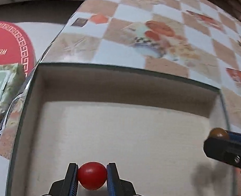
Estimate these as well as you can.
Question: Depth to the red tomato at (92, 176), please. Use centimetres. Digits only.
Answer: 10.1

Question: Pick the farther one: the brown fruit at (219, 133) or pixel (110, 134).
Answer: pixel (110, 134)

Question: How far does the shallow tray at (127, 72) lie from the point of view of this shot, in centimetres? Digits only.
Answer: 16.2

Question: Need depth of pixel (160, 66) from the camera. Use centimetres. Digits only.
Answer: 21.7

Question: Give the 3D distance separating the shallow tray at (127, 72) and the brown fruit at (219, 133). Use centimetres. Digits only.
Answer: 10.3

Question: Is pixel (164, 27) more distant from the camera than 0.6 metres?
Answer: no

